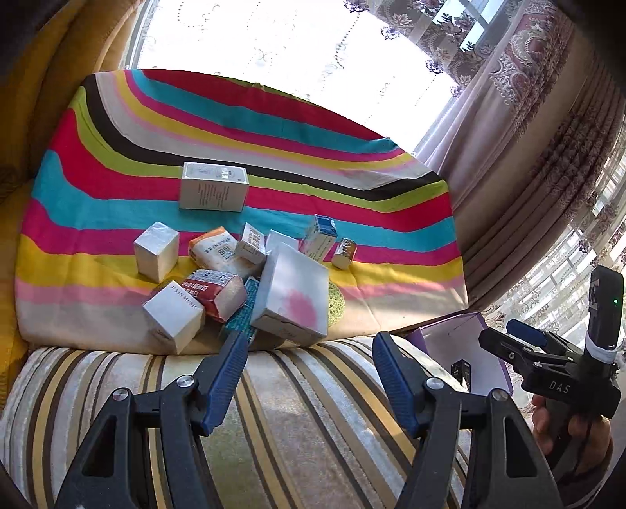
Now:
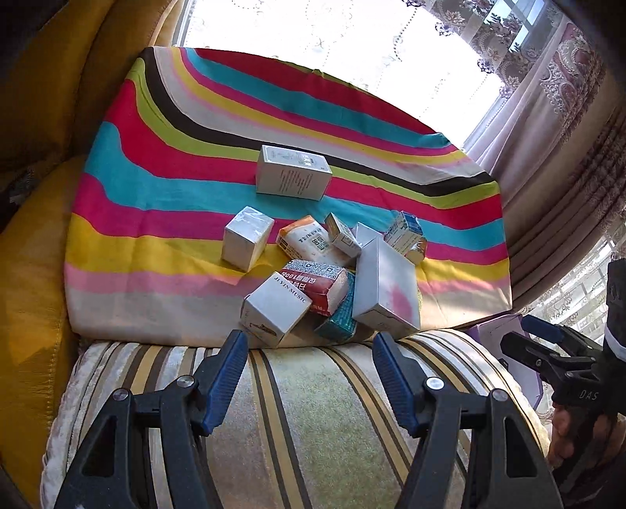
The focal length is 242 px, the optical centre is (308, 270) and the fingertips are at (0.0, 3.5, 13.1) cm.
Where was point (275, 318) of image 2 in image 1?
[167, 324]
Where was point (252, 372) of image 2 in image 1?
[144, 373]
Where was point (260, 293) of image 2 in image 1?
[156, 301]
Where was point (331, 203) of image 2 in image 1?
[253, 213]
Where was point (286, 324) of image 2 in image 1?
[175, 330]
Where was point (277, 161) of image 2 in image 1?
[194, 176]
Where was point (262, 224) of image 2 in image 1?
[167, 237]
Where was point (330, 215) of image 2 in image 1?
[245, 225]
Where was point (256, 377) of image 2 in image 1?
[145, 381]
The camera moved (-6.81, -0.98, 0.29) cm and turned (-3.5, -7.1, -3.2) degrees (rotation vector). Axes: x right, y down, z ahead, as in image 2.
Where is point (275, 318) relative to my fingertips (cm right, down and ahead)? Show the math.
Match in image 1: (167, 324)
Lens distortion: too large to triangulate
Depth by eye ≈ 17.7 cm
Right of the camera = (x − centre x) × depth ÷ focal length = (275 − 308) × 17.7 ÷ 242 = -2.4 cm
Down from the camera = (y − centre y) × depth ÷ focal length = (318 − 270) × 17.7 ÷ 242 = 3.5 cm
Offset = (right, down, depth) − fingertips = (-2.4, 3.5, 17.7) − (0.0, 3.5, 13.1) = (-2.4, 0.0, 4.6) cm
Between the fingers? no
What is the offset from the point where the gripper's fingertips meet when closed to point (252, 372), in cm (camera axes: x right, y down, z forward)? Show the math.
Match in image 1: (144, 373)
Lens distortion: too large to triangulate
Depth by eye ≈ 15.5 cm
Right of the camera ≈ -4.0 cm
Down from the camera ≈ 7.1 cm
Offset = (right, down, depth) − fingertips = (-4.0, 7.1, 15.5) − (0.0, 3.5, 13.1) = (-4.0, 3.6, 2.4) cm
Between the fingers? no
